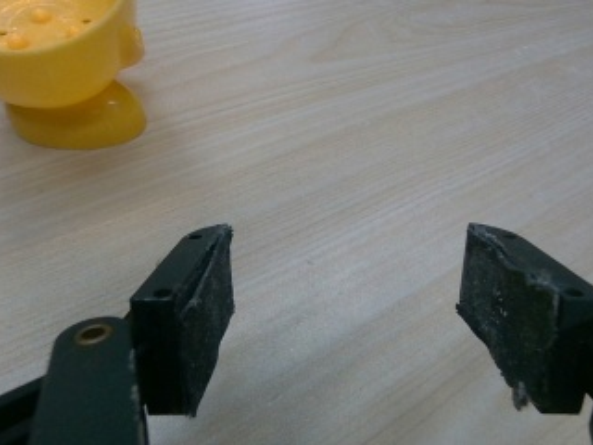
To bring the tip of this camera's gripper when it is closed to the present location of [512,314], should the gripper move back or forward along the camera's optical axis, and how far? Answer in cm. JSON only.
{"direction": "back", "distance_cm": 3.8}

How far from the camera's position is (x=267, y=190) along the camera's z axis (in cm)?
16.0

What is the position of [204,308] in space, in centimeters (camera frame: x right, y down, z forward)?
(-1.7, 1.7, 7.8)

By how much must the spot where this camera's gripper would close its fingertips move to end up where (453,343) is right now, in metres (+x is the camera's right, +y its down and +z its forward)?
(0.036, 0.032, 0.016)

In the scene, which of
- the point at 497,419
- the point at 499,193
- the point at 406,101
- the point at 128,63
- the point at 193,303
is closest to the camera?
the point at 193,303

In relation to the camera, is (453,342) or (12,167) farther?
(12,167)

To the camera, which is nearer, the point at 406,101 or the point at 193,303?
the point at 193,303

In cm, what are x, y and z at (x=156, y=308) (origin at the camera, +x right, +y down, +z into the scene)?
(-2.2, 1.4, 6.6)

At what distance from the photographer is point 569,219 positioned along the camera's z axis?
0.17m

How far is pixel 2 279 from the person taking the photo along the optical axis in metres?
0.13

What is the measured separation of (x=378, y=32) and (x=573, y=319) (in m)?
0.23

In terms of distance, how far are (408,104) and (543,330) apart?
15.9cm

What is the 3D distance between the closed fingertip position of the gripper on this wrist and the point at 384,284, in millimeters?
34

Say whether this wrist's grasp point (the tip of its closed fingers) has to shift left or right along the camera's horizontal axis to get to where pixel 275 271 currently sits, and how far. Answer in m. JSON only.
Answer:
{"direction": "left", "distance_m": 0.022}

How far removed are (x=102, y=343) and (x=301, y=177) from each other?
4.49 inches

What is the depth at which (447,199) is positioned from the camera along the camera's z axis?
0.17m

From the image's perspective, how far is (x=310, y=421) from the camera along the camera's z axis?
0.11m

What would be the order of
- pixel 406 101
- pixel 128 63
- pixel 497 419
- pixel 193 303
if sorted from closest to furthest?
1. pixel 193 303
2. pixel 497 419
3. pixel 128 63
4. pixel 406 101

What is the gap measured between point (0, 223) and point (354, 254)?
4.79 inches

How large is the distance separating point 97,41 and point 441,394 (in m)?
0.15

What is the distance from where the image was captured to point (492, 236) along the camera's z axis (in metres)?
0.09

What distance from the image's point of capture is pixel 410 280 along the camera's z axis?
5.57 inches

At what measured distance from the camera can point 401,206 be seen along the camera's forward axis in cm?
16.2

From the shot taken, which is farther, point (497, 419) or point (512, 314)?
point (497, 419)

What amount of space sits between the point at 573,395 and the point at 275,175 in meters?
0.12

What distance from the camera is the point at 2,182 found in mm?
149

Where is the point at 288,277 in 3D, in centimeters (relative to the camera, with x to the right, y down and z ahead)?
(-0.3, 1.9, 13.8)
